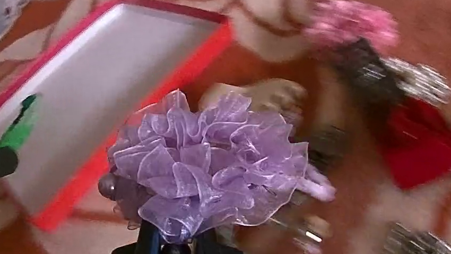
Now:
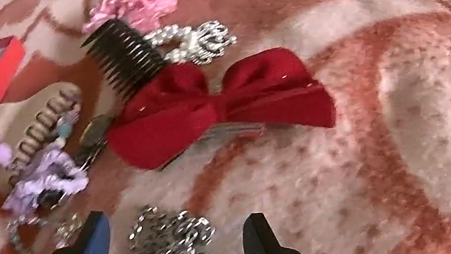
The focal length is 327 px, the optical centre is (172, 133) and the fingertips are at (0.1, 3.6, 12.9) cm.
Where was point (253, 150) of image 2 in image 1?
out of view
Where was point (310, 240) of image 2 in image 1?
out of view
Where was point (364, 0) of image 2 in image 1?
out of view
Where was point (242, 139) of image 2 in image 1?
out of view
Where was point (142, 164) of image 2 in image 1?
[404, 185]
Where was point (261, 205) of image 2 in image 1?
out of view
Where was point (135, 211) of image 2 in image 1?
[384, 225]
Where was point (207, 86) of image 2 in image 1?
[448, 128]
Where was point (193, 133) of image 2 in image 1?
[447, 167]
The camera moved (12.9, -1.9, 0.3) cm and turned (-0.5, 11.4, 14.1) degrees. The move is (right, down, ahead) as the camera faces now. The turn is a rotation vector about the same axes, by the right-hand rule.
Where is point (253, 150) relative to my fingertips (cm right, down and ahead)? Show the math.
In image 1: out of view, so can't triangulate
Depth by eye ≈ 18.1 cm
Right of the camera = (x - centre x) · depth / focal length = (253 - 172) · 18.1 / 327 = 4.5 cm
Down from the camera = (y - centre y) · depth / focal length = (150 - 133) · 18.1 / 327 = 0.9 cm
From the fingertips = (right, down, depth) - fingertips = (4.5, 0.9, 18.1) - (0.1, 3.6, 12.9) = (4.4, -2.7, 5.2) cm
Between the fingers? no
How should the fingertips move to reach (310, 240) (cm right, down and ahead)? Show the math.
In image 1: out of view, so can't triangulate
Depth by eye ≈ 13.6 cm
Right of the camera ≈ 6.4 cm
Down from the camera ≈ 5.0 cm
From the fingertips = (right, down, depth) - fingertips = (6.4, 5.0, 13.6) - (0.1, 3.6, 12.9) = (6.3, 1.4, 0.7) cm
Between the fingers? no
